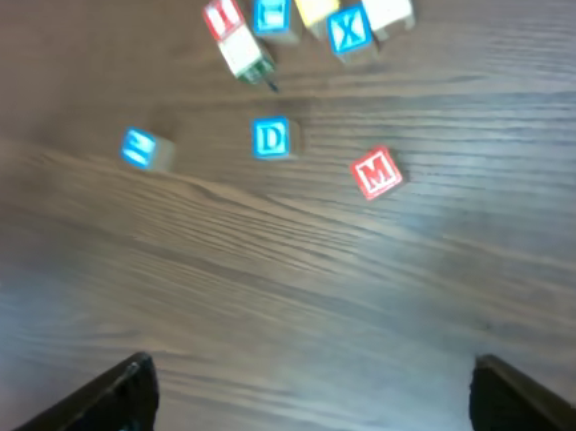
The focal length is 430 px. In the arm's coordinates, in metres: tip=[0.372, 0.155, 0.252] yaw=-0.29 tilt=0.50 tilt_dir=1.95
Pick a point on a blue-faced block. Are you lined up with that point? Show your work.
Blue-faced block: at (148, 149)
Where the gripper would land: (417, 252)
Gap right in the picture ≈ -0.231 m
Gap up in the picture ≈ 0.084 m
Picture right, in the arm's axes = (cos(yaw), sin(yaw)) = (cos(-0.29), sin(-0.29)) = (0.958, -0.286)
Picture up, in the arm's axes = (-sin(yaw), cos(yaw)) = (0.286, 0.958)
Move = gap right × picture right + gap up × picture up = -0.231 × (0.958, -0.286) + 0.084 × (0.286, 0.958) = (-0.197, 0.147) m
Target = tip + move = (0.372, 0.155) + (-0.197, 0.147) = (0.175, 0.302) m
Length of the move = √((-0.197)² + 0.147²) = 0.246 m
Lined up (within 0.02 m)? 0.246 ≥ 0.02, so no
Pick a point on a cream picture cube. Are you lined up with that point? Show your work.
Cream picture cube: at (387, 3)
Where the gripper would land: (417, 252)
Gap right in the picture ≈ -0.021 m
Gap up in the picture ≈ 0.179 m
Picture right, in the arm's axes = (cos(yaw), sin(yaw)) = (cos(-0.29), sin(-0.29)) = (0.958, -0.286)
Picture up, in the arm's axes = (-sin(yaw), cos(yaw)) = (0.286, 0.958)
Move = gap right × picture right + gap up × picture up = -0.021 × (0.958, -0.286) + 0.179 × (0.286, 0.958) = (0.031, 0.177) m
Target = tip + move = (0.372, 0.155) + (0.031, 0.177) = (0.403, 0.332) m
Length of the move = √(0.031² + 0.177²) = 0.180 m
Lined up (within 0.02 m)? 0.180 ≥ 0.02, so no
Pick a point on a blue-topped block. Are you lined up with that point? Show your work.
Blue-topped block: at (276, 129)
Where the gripper would land: (417, 252)
Gap right in the picture ≈ -0.108 m
Gap up in the picture ≈ 0.095 m
Picture right, in the arm's axes = (cos(yaw), sin(yaw)) = (cos(-0.29), sin(-0.29)) = (0.958, -0.286)
Picture up, in the arm's axes = (-sin(yaw), cos(yaw)) = (0.286, 0.958)
Move = gap right × picture right + gap up × picture up = -0.108 × (0.958, -0.286) + 0.095 × (0.286, 0.958) = (-0.076, 0.122) m
Target = tip + move = (0.372, 0.155) + (-0.076, 0.122) = (0.296, 0.277) m
Length of the move = √((-0.076)² + 0.122²) = 0.144 m
Lined up (within 0.02 m)? 0.144 ≥ 0.02, so no
